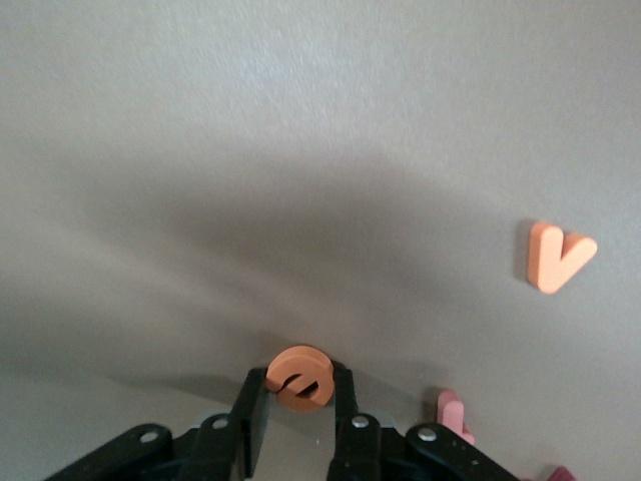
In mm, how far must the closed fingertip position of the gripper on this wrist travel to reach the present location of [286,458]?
31

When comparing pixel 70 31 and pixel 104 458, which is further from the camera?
pixel 70 31

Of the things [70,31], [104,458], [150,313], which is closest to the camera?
[104,458]

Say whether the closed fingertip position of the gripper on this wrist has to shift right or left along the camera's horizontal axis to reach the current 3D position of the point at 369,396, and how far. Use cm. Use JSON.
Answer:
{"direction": "right", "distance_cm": 2.9}

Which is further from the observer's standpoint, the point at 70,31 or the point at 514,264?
the point at 514,264

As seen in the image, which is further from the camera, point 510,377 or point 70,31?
point 510,377

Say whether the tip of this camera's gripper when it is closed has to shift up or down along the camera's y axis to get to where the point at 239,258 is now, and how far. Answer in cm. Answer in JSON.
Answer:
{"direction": "up", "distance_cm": 5.7}

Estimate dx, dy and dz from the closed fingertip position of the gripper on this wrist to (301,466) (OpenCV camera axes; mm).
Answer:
(1, 35, 5)

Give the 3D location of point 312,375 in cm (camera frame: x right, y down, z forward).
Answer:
(-0.4, 5.0, 14.7)

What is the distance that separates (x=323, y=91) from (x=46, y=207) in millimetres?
105

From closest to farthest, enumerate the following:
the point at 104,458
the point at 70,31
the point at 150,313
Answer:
the point at 104,458 → the point at 70,31 → the point at 150,313

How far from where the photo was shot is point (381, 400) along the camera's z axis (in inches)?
6.37

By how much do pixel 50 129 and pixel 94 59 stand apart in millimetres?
28

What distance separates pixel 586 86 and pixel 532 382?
11.6cm

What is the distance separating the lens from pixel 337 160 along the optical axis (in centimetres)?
13.6

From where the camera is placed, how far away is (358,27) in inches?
4.91

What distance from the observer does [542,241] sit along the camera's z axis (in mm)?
139

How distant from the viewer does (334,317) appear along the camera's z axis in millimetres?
151

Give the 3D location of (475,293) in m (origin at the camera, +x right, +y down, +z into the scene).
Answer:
(0.059, 0.019, 0.151)

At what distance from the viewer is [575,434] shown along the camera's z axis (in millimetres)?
170

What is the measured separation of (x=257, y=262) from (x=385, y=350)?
0.062 metres

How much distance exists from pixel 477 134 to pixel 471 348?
8.4 centimetres

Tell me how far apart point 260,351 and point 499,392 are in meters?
0.102

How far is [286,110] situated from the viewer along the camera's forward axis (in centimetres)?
13.1

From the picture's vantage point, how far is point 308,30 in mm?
124

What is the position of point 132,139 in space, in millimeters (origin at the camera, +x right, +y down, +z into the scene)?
(-65, -36, 131)

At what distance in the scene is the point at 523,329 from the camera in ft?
0.511
